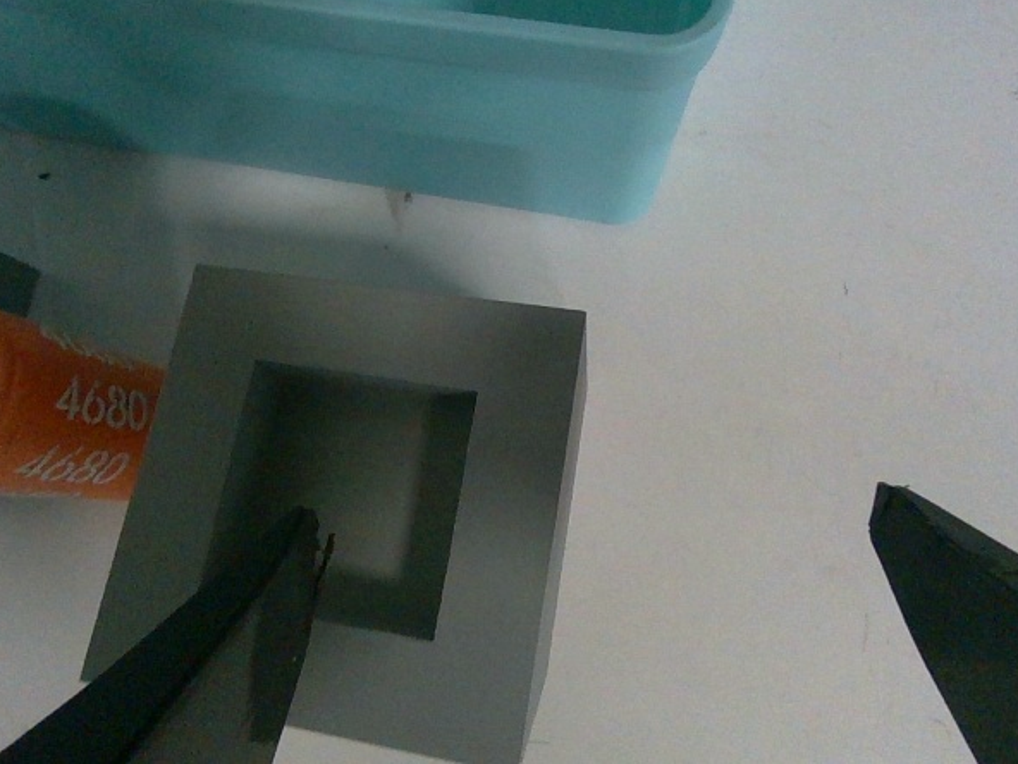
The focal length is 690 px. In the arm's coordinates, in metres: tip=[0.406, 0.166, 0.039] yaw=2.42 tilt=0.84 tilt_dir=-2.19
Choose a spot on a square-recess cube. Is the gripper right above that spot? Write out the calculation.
Square-recess cube: at (502, 489)
Where the gripper would land: (571, 531)
Error right in the image ≈ -0.014 m
Error up in the image ≈ 0.008 m
Image right, in the arm's axes = (cos(yaw), sin(yaw)) = (cos(2.42), sin(2.42)) = (-0.751, 0.661)
Image up, in the arm's axes = (-sin(yaw), cos(yaw)) = (-0.661, -0.751)
Move = error right × image right + error up × image up = -0.014 × (-0.751, 0.661) + 0.008 × (-0.661, -0.751) = (0.005, -0.015) m
Target = tip + move = (0.406, 0.166) + (0.005, -0.015) = (0.411, 0.151) m
Length of the move = √(0.005² + (-0.015)²) = 0.016 m
Lined up (within 0.02 m)? 0.016 < 0.02, so yes
